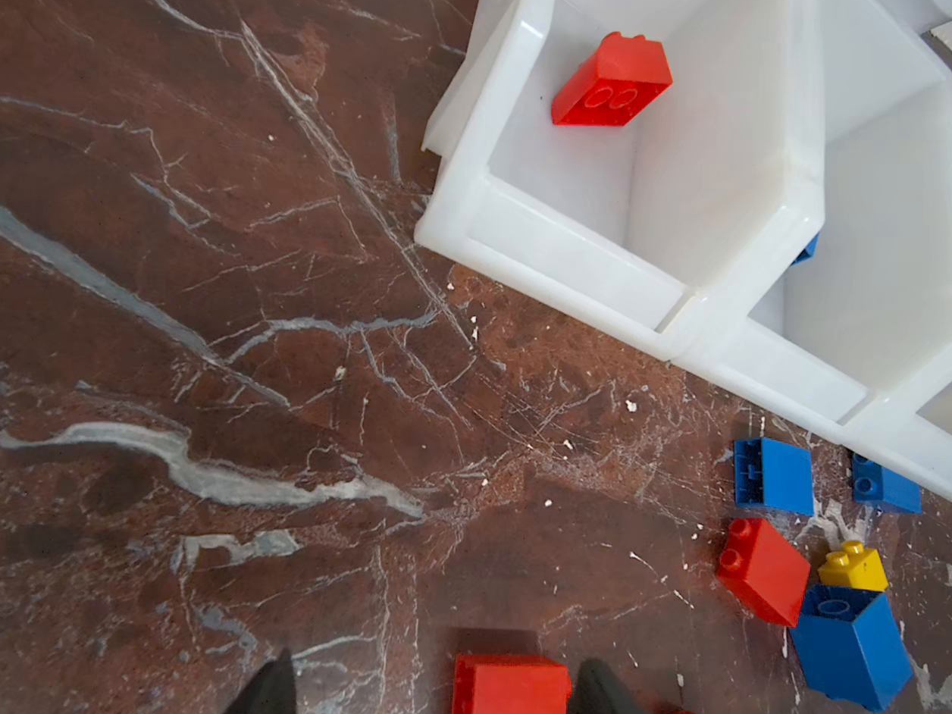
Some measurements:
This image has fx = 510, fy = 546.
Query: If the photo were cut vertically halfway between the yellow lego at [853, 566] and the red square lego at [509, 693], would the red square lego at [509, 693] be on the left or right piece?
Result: left
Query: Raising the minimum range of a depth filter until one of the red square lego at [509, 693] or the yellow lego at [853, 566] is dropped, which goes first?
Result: the red square lego
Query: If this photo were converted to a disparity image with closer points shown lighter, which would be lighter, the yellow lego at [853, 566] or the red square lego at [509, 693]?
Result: the red square lego
